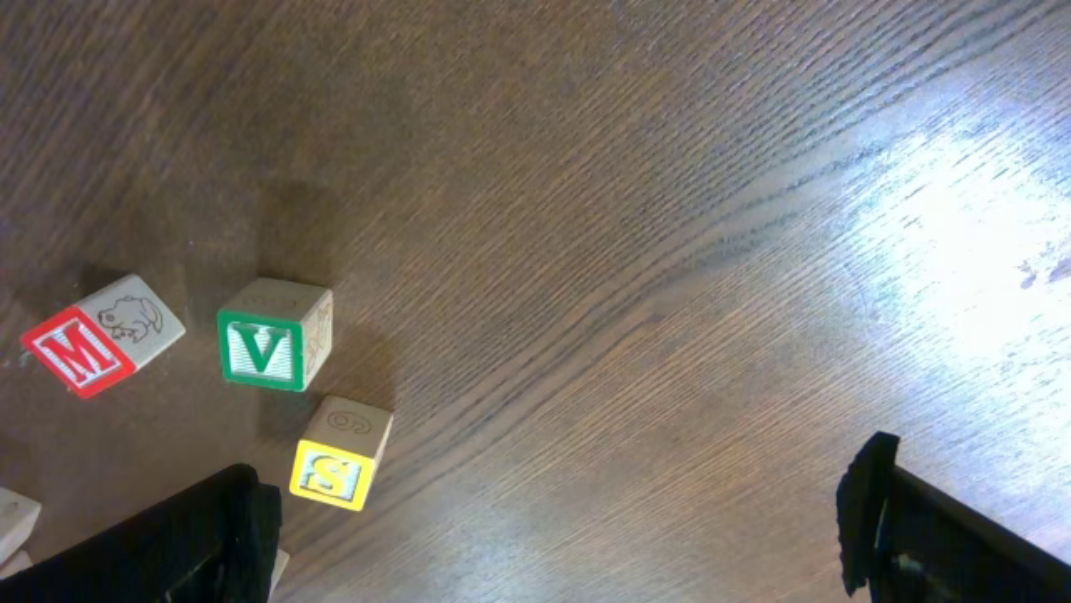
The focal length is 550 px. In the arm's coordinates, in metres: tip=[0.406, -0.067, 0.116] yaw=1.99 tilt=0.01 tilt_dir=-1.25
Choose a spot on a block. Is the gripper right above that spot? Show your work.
Block: pixel (276, 319)
Going straight down, the gripper lands at: (536, 257)
Error right in the picture ≈ -0.090 m
Error up in the picture ≈ -0.013 m
Picture right, in the arm's axes = (cos(yaw), sin(yaw)) = (cos(1.99), sin(1.99)) = (-0.407, 0.913)
Picture up, in the arm's axes = (-sin(yaw), cos(yaw)) = (-0.913, -0.407)
Move = error right × picture right + error up × picture up = -0.090 × (-0.407, 0.913) + (-0.013) × (-0.913, -0.407) = (0.048, -0.077) m
Goal = tip + move = (0.406, -0.067) + (0.048, -0.077) = (0.454, -0.144) m
Length of the move = √(0.048² + (-0.077)²) = 0.091 m
Lined up (within 0.02 m)? 0.091 ≥ 0.02, so no
